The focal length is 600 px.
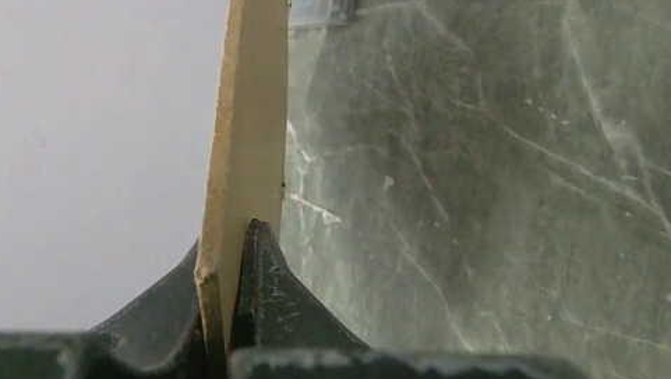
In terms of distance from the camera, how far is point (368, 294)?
1.664 feet

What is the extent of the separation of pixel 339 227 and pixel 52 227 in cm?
31.1

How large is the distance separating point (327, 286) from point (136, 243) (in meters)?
0.25

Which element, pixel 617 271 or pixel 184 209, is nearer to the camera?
pixel 617 271

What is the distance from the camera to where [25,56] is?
556 millimetres

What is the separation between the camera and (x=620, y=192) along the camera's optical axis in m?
0.36

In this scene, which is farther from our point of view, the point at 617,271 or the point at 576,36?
the point at 576,36

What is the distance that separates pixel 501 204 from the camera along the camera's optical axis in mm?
417

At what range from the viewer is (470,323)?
0.43 meters

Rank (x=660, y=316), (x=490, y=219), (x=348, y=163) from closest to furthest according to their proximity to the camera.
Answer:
(x=660, y=316), (x=490, y=219), (x=348, y=163)

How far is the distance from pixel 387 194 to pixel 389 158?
30 millimetres

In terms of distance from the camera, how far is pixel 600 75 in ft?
1.22

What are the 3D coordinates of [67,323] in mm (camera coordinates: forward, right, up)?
(649, -298, -151)

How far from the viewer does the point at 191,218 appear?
27.83 inches

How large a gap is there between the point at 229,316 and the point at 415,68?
423mm

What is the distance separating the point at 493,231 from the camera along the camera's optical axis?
1.380ft

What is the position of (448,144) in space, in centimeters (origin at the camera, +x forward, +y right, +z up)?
(45.6, 8.2, 3.4)
